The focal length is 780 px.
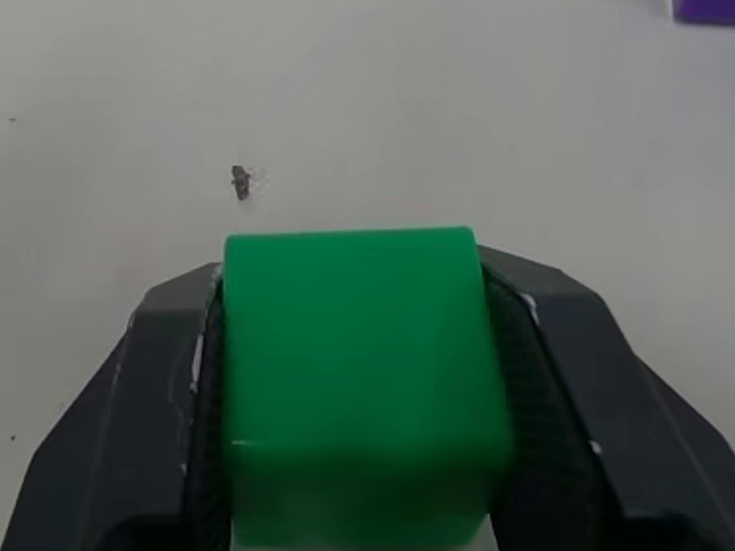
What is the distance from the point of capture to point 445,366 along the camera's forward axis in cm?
7.8

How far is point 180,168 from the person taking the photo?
130 mm

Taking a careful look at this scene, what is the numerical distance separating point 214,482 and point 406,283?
0.093 ft

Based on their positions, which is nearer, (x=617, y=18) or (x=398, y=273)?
(x=398, y=273)

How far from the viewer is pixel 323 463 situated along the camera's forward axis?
0.244 feet

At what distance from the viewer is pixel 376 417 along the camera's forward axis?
7.5 cm

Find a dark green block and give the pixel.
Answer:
(362, 378)

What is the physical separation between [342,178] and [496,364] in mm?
57

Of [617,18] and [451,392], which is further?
[617,18]

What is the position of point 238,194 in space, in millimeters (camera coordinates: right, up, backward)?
(-22, 13, -127)

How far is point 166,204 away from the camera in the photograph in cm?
12.6

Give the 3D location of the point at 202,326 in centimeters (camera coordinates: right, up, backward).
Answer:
(-1.6, -0.5, -7.2)

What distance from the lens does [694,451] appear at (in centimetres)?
6.6

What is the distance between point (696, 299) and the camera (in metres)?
0.115

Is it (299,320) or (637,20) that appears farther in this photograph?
(637,20)

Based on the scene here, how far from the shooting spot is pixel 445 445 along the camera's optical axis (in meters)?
0.075

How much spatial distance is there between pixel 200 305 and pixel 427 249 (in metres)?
0.026
